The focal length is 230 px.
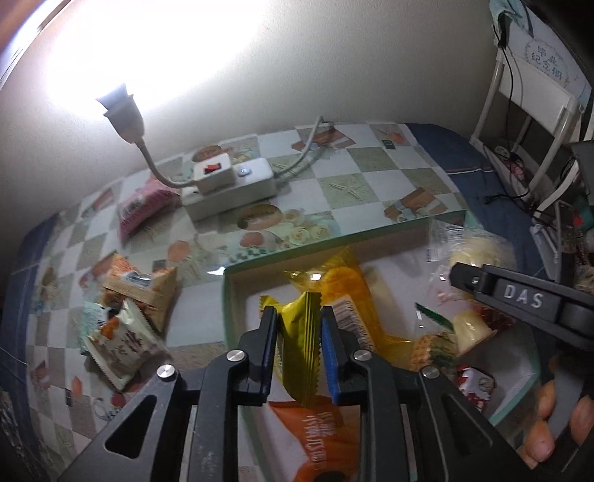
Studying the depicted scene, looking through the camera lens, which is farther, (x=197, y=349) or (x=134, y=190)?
(x=134, y=190)

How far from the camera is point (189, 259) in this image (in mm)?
236

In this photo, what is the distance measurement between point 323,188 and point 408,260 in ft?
0.45

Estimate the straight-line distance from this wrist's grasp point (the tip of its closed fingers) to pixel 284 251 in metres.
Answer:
0.08

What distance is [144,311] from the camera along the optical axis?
179 mm

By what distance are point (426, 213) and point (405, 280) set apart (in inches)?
4.33

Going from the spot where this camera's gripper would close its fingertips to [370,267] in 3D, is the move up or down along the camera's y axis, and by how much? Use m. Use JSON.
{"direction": "up", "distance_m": 0.022}

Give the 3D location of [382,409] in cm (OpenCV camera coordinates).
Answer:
(2.4, 4.4, 5.0)

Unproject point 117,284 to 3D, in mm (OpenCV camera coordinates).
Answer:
(-183, 30, 180)

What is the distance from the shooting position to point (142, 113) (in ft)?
0.86

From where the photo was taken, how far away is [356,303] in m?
0.16

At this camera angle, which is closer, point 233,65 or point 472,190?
point 233,65

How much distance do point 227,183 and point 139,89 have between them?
25.1 centimetres

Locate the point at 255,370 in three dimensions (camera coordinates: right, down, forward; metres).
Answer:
(-0.014, 0.040, 0.072)

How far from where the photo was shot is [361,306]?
0.522ft

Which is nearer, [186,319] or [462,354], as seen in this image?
[462,354]

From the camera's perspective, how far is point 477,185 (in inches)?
11.41

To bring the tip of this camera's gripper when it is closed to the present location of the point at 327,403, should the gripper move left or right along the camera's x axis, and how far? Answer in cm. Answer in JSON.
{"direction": "right", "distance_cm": 2.1}

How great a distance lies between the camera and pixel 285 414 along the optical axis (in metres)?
0.12

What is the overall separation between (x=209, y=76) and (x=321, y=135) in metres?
0.21

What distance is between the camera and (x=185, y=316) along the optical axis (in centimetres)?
20.3

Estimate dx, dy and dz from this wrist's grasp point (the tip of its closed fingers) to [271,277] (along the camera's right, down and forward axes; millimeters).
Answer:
(-23, -13, 85)

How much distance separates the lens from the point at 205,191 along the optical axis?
9.62 inches

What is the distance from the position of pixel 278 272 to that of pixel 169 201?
18.9cm

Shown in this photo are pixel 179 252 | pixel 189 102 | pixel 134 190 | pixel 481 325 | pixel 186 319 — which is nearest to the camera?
pixel 481 325

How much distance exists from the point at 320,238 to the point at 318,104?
0.26 m

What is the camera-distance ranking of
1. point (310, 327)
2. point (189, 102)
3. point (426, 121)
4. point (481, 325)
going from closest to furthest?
point (310, 327) → point (481, 325) → point (189, 102) → point (426, 121)
